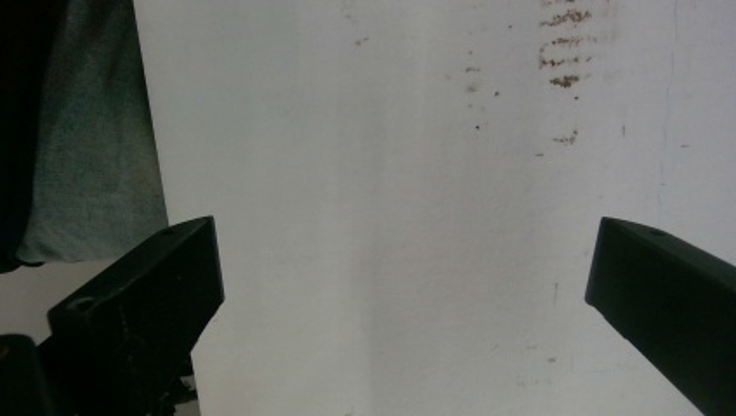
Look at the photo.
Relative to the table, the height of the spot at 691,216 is 0.000 m.
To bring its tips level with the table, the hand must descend 0.114 m.
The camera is 0.223 m above the table.
